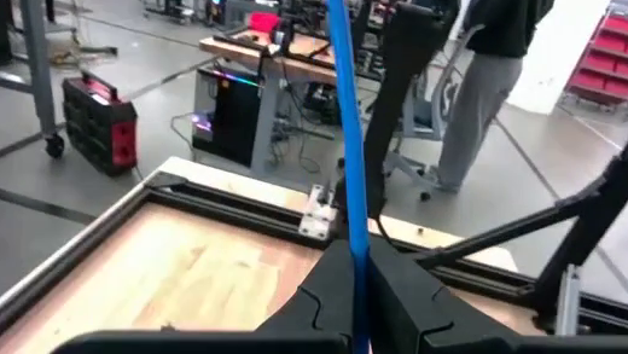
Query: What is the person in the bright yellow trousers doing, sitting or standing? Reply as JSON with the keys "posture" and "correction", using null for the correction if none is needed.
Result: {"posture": "standing", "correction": "The trousers are grey, not bright yellow."}
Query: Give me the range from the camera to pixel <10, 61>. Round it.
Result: The camera is 10 feet from pixel <10, 61>.
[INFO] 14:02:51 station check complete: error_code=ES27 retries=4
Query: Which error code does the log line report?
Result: ES27
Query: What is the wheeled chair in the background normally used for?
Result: Sitting on
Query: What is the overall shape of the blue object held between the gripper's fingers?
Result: Long, thin strip
